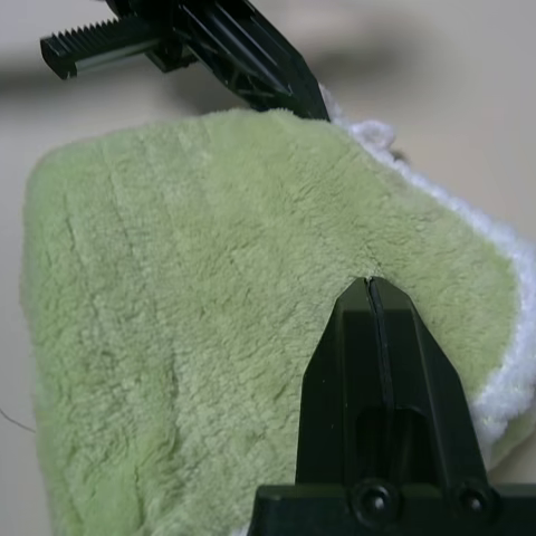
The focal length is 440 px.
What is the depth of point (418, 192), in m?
0.197
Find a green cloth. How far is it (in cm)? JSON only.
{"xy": [194, 246], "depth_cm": 17.9}
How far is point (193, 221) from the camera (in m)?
0.184
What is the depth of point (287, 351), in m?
0.163
